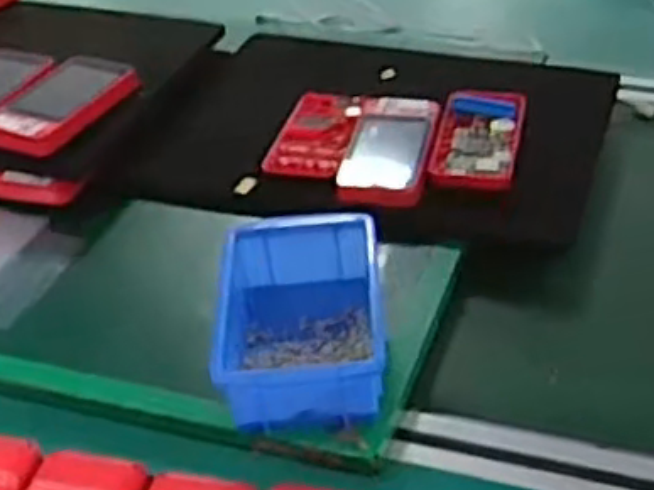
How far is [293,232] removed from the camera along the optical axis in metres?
0.688

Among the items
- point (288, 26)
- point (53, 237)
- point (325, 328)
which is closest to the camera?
point (325, 328)

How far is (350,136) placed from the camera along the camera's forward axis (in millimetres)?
835

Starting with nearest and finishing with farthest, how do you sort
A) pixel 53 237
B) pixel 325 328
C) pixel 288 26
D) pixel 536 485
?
pixel 536 485 < pixel 325 328 < pixel 53 237 < pixel 288 26

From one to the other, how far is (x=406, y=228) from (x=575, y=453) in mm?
256

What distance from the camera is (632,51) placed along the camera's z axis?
1.299 metres

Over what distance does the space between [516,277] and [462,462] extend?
0.241 m

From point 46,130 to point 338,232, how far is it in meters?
0.256

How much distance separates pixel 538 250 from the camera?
2.557 feet

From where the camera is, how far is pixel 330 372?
0.579 m

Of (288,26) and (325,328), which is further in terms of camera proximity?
(288,26)

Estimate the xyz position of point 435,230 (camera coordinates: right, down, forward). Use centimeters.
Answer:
(8.4, -1.1, 78.4)

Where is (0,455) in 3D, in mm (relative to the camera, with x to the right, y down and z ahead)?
(-188, 122, 601)

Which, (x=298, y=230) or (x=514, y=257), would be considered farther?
(x=514, y=257)

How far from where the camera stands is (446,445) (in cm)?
60.3

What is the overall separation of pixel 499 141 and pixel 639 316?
183mm

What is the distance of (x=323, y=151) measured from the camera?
0.829 metres

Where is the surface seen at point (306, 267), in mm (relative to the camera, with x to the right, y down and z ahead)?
(-13, 16, 695)

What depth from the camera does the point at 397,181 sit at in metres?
0.776

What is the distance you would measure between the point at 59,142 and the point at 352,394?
0.341m

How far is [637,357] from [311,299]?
0.842 ft

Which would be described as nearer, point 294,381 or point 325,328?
point 294,381

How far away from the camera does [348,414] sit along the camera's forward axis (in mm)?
597
